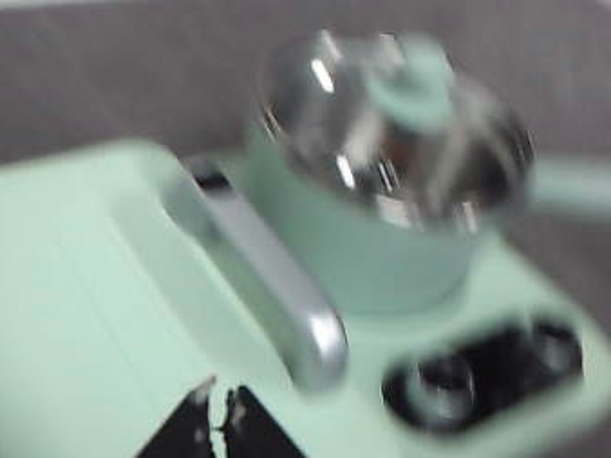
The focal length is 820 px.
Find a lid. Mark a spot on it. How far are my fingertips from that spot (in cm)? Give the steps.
Where the fingertips would meet: pixel (226, 415), depth ~ 12.3 cm
Lid: pixel (425, 127), depth ~ 43.6 cm
Ahead = object depth - fingertip depth = 43.6 - 12.3 = 31.3 cm
Right of the fingertips ~ 10.8 cm
Down from the fingertips ~ -7.8 cm
Distance = sqrt(ahead**2 + right**2 + down**2) = sqrt(31.3**2 + 10.8**2 + (-7.8)**2) = 34.0 cm
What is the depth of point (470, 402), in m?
0.423
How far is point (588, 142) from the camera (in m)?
0.753
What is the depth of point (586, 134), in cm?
76.0
